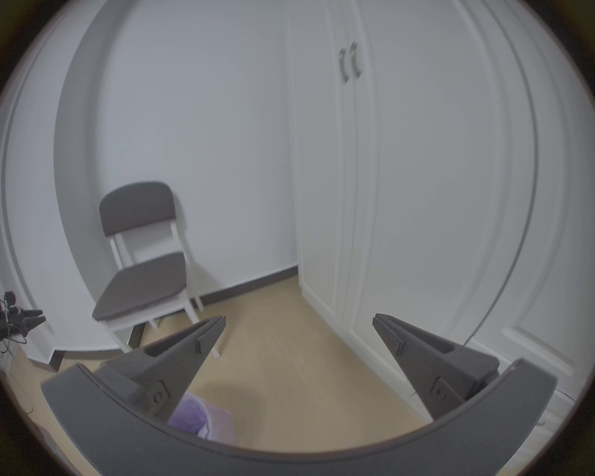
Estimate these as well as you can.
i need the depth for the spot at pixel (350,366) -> 555 mm
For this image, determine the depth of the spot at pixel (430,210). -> 261 mm
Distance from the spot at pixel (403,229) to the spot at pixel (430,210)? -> 80 mm
